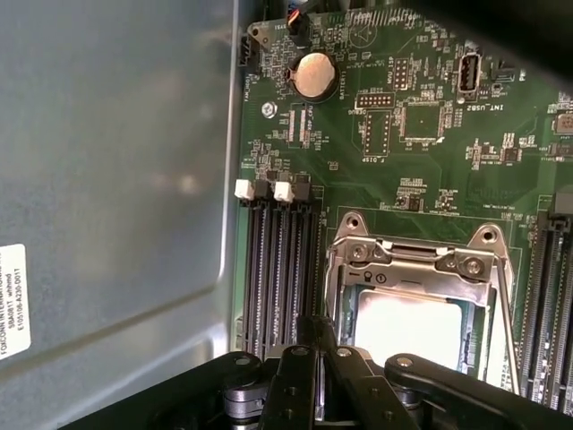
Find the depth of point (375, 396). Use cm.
approx. 8.5 cm

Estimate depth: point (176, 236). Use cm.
approx. 15.0 cm

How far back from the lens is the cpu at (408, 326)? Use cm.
approx. 14.8 cm

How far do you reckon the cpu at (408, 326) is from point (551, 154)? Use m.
approx. 0.086 m

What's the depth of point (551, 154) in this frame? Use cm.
approx. 13.1 cm

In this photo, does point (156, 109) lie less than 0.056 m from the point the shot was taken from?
no

